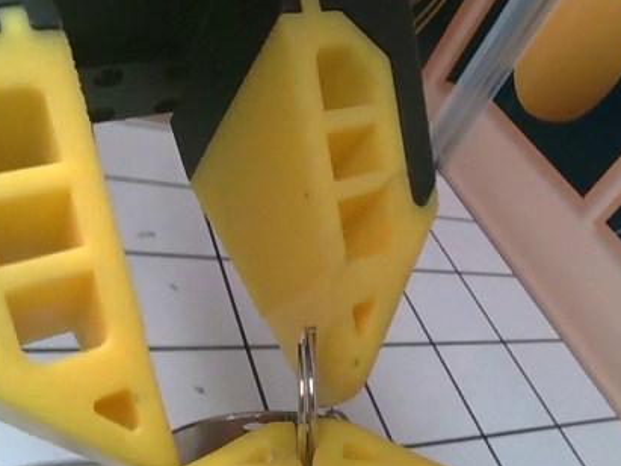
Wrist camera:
### In this picture, how far from the camera is point (x=534, y=71)?
80.6 cm

### Find the distance between point (x=573, y=165) and the camera.
74.6 cm

### So how far away from us is point (x=222, y=212) in this picture?
12.6 cm

### How far off is point (x=354, y=68) from whoever took this picture?
10.0 cm

